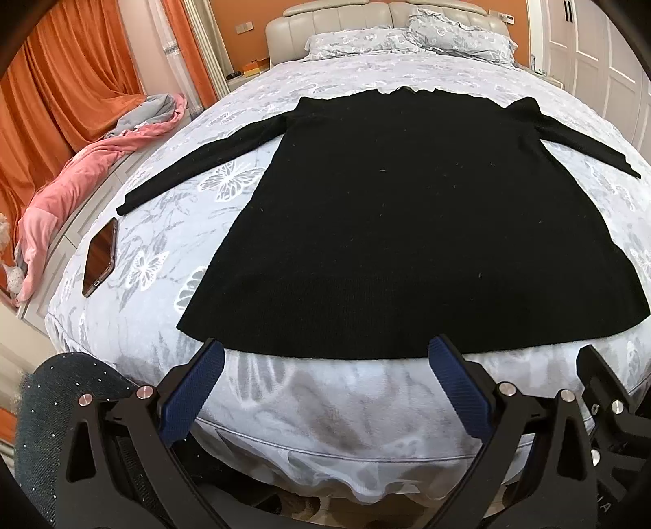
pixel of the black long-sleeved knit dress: (x=406, y=212)
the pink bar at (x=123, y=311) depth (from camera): no pink bar in view
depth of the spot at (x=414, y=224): 20.0 cm
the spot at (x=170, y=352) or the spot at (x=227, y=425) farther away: the spot at (x=170, y=352)
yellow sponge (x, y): not in view
